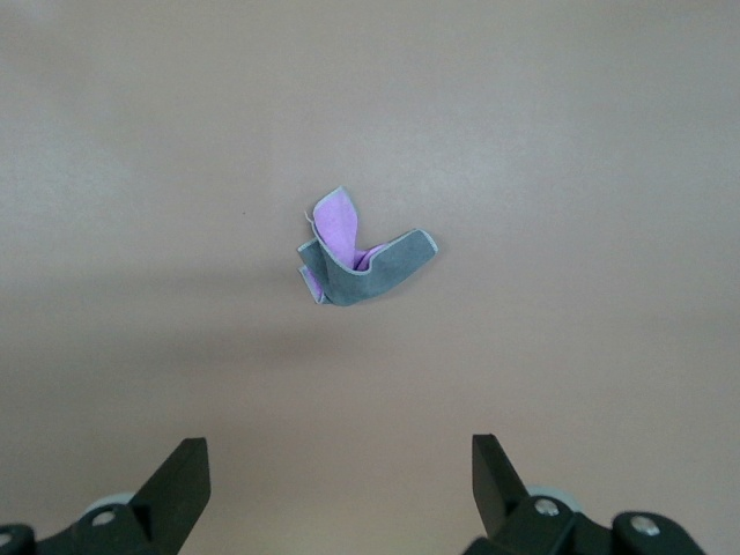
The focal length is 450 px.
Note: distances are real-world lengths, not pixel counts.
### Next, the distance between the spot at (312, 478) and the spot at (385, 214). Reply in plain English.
Estimated: 38.9 centimetres.

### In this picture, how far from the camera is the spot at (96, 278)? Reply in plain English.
Around 59.2 centimetres.

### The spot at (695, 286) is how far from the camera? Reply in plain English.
Around 61.5 centimetres.

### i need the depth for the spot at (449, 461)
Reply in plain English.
I'd estimate 64.4 centimetres.

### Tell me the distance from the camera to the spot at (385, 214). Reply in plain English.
Its depth is about 59.3 centimetres.

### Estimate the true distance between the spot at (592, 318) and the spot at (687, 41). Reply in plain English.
Around 37.6 centimetres.

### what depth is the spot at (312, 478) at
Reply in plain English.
About 64.2 centimetres from the camera.

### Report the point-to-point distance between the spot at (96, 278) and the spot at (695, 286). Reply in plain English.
Roughly 81.7 centimetres in a straight line.

